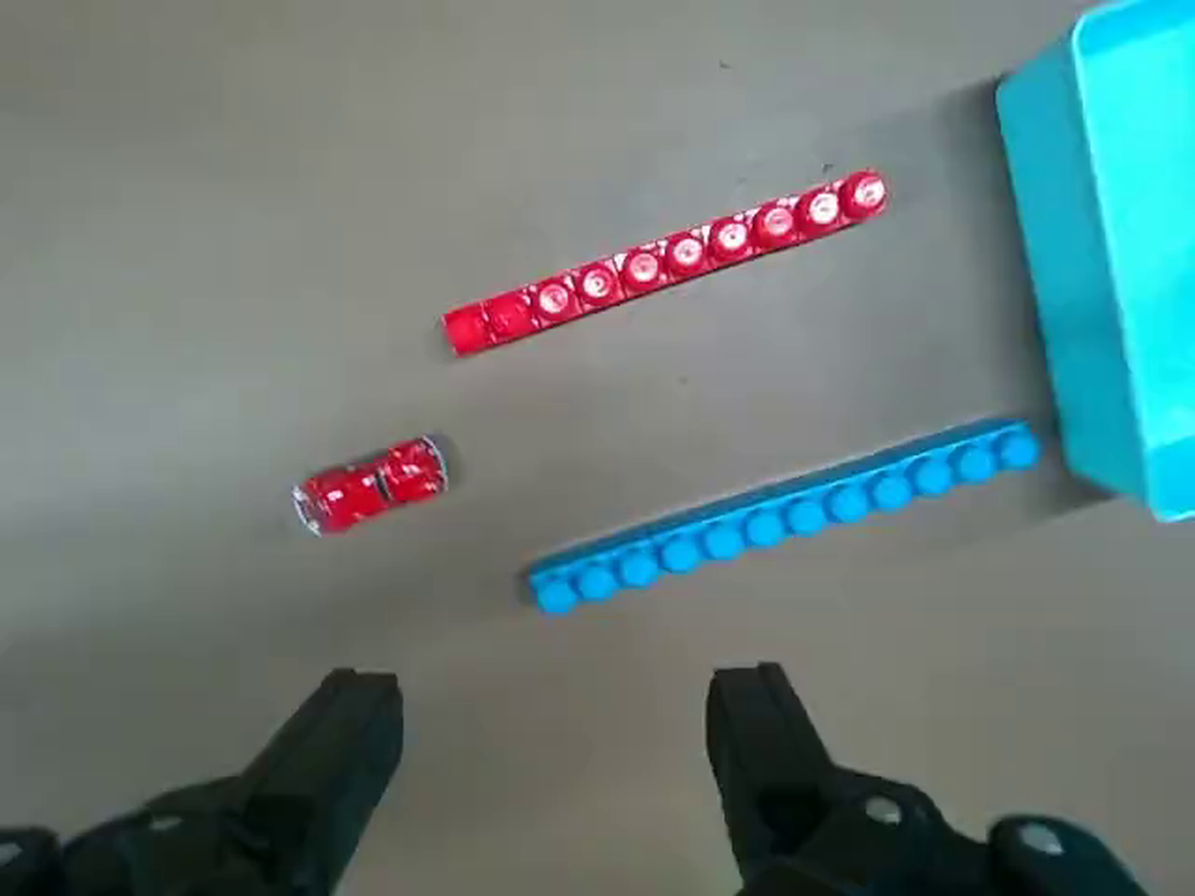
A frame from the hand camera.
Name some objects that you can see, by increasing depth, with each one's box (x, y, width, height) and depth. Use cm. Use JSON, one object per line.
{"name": "red toy brick strip", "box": [443, 170, 444, 185], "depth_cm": 48.1}
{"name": "light blue plastic bin", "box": [997, 0, 198, 521], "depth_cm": 51.4}
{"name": "red toy car", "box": [293, 437, 155, 99], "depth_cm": 51.9}
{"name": "blue toy brick strip", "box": [528, 420, 512, 194], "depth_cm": 52.1}

